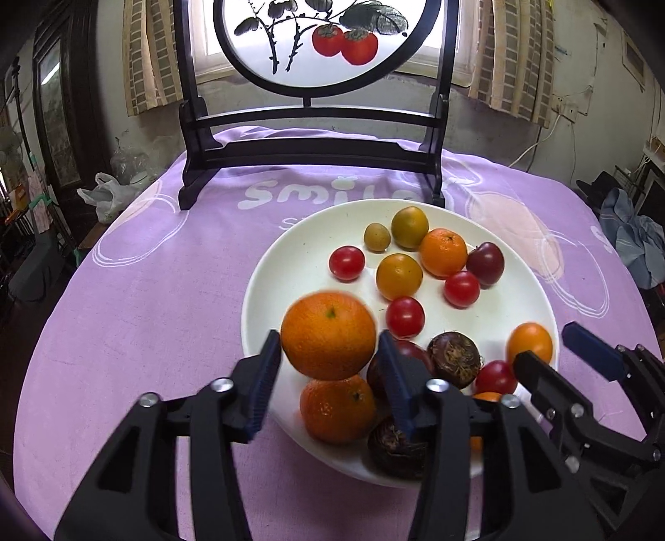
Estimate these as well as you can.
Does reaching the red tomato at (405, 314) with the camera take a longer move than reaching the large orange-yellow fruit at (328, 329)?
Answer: Yes
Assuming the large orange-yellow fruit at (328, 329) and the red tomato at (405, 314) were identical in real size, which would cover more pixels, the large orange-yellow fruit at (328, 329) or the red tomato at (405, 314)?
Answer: The large orange-yellow fruit
